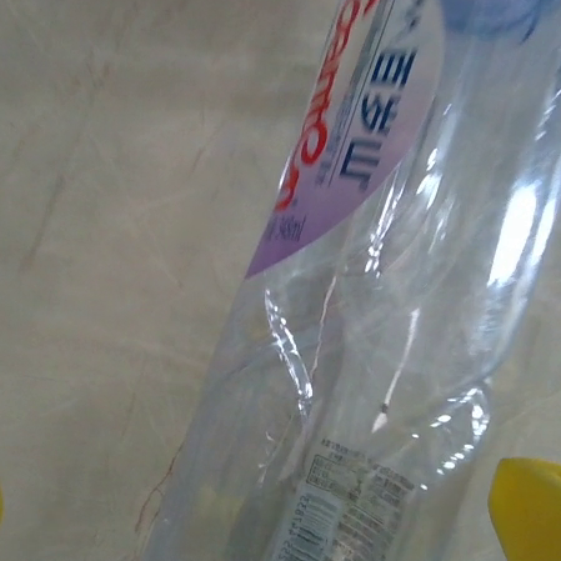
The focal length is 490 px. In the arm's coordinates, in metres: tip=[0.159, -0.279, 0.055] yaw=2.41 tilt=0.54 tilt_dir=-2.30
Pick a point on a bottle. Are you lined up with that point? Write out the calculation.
Bottle: at (340, 426)
Spot straight below the gripper: (244, 459)
Offset right in the picture ≈ 0.019 m
Offset up in the picture ≈ 0.010 m
Picture right, in the arm's axes = (cos(yaw), sin(yaw)) = (cos(2.41), sin(2.41)) = (-0.744, 0.668)
Picture up, in the arm's axes = (-sin(yaw), cos(yaw)) = (-0.668, -0.744)
Move = offset right × picture right + offset up × picture up = 0.019 × (-0.744, 0.668) + 0.010 × (-0.668, -0.744) = (-0.021, 0.005) m
Goal = tip + move = (0.159, -0.279) + (-0.021, 0.005) = (0.138, -0.274) m
Length of the move = √((-0.021)² + 0.005²) = 0.022 m
Lined up (within 0.02 m)? 0.022 ≥ 0.02, so no
